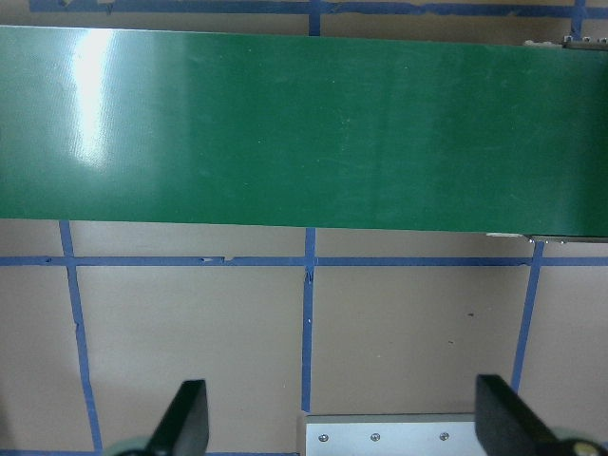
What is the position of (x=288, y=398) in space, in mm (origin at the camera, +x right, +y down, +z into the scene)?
(-20, 194, 504)

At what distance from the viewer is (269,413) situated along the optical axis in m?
0.509

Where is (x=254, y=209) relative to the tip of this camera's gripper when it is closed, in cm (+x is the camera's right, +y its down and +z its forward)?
(-5.4, -7.3, 20.2)

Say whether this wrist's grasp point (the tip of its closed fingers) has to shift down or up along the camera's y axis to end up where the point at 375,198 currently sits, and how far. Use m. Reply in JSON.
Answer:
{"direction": "up", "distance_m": 0.082}

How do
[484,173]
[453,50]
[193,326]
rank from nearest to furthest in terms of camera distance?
[453,50] < [484,173] < [193,326]

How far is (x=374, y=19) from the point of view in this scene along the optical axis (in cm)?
39.1

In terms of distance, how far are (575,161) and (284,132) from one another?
23.7cm

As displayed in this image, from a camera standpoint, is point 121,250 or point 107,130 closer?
point 107,130

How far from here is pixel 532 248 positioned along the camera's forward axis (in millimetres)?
456

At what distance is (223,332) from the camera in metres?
0.478

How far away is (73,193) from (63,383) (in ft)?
0.844

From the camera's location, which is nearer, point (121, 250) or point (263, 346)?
point (121, 250)

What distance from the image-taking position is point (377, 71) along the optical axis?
0.338 metres

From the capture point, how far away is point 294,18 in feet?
1.277

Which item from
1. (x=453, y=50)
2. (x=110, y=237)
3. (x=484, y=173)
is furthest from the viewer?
(x=110, y=237)

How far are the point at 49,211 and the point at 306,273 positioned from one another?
24.0 centimetres

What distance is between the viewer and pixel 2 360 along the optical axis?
48.3 centimetres

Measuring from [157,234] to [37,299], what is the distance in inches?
5.93

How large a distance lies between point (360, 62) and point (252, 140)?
102 mm

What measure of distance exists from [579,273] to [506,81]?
0.244 meters

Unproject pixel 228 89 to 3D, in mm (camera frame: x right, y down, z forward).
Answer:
(-60, -107, 340)

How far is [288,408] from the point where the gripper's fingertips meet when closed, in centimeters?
37.9

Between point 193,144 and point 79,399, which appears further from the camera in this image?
point 79,399

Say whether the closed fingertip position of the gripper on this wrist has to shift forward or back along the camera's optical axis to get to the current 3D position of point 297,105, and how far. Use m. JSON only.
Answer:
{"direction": "forward", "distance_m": 0.184}

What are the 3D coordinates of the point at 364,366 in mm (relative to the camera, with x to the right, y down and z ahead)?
(65, 154, 493)

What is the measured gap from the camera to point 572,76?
0.341 meters

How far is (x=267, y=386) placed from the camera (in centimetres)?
49.9
